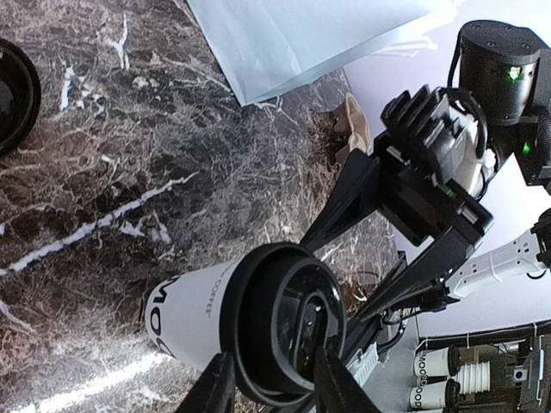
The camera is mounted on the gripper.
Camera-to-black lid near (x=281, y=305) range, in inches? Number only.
4.9

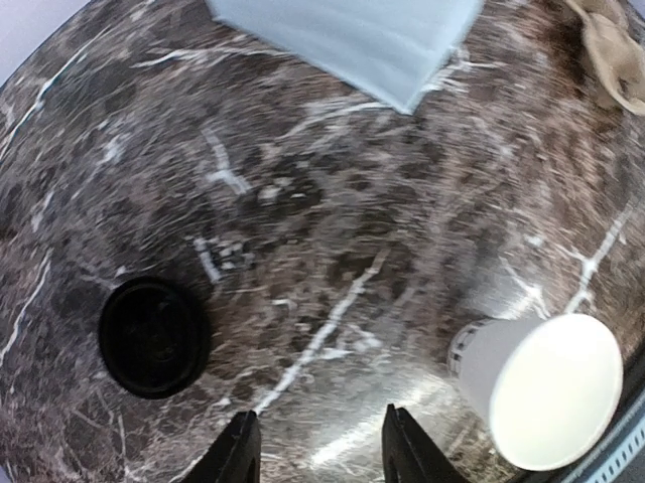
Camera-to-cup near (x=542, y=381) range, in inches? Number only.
5.3

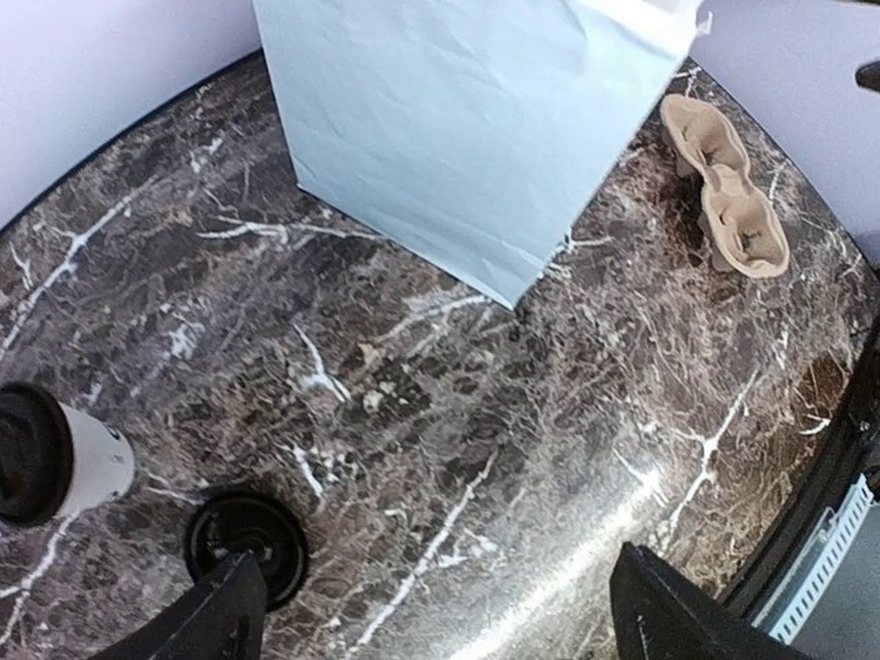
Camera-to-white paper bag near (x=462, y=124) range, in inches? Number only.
8.5

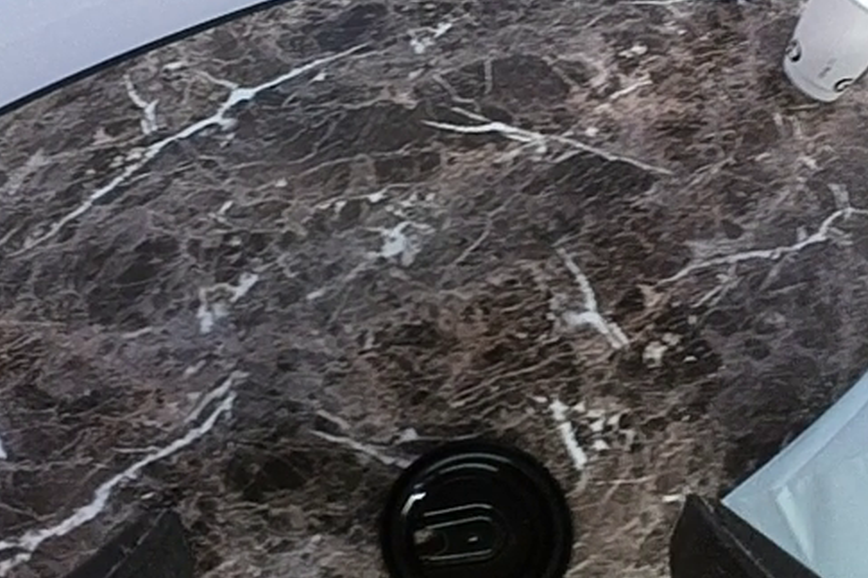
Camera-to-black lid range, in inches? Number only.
10.5

